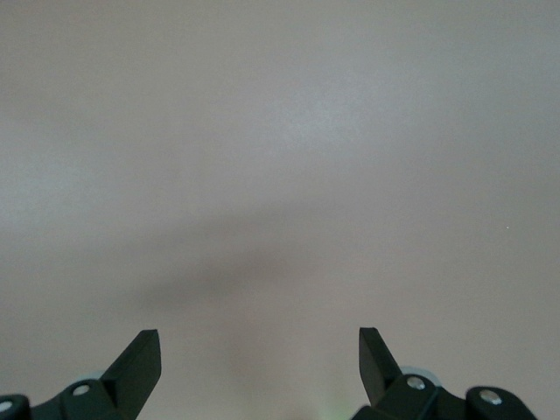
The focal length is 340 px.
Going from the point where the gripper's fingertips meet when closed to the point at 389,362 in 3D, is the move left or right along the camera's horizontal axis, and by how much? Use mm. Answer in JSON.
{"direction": "right", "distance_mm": 49}

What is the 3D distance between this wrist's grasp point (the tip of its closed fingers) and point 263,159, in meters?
0.469

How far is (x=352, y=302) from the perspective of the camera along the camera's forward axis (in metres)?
0.648

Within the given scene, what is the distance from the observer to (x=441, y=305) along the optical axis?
64.8cm

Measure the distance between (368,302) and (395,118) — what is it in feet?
1.126

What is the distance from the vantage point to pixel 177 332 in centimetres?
66.2

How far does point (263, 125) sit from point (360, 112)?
0.563 ft

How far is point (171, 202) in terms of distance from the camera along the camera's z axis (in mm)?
620

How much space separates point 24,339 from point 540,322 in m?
1.014

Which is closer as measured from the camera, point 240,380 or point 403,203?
point 403,203

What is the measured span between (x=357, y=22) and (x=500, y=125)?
1.016ft

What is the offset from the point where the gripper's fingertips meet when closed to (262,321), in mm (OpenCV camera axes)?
(-27, 154, 493)

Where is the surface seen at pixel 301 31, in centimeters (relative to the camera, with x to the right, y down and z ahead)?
(3.2, -30.6, 57.0)

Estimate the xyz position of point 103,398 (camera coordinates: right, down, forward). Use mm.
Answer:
(-55, 58, 103)

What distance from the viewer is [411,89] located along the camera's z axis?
0.584 m

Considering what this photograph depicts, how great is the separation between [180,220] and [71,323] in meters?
0.306

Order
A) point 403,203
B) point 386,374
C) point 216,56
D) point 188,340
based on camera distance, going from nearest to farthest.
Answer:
1. point 386,374
2. point 216,56
3. point 403,203
4. point 188,340

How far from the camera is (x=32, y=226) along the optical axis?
62.8cm

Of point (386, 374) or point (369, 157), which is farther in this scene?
point (369, 157)

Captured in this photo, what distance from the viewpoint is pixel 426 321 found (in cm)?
65.3

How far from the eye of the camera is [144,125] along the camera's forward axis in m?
0.598

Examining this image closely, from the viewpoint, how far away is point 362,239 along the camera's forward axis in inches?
24.73

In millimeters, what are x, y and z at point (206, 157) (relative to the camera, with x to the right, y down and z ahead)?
(-136, -97, 607)

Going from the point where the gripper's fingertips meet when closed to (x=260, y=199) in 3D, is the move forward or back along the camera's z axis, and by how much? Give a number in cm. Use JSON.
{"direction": "forward", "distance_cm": 45.4}

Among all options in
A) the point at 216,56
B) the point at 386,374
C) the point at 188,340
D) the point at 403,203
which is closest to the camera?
the point at 386,374

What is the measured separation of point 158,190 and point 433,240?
0.515 metres

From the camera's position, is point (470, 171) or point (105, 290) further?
point (105, 290)
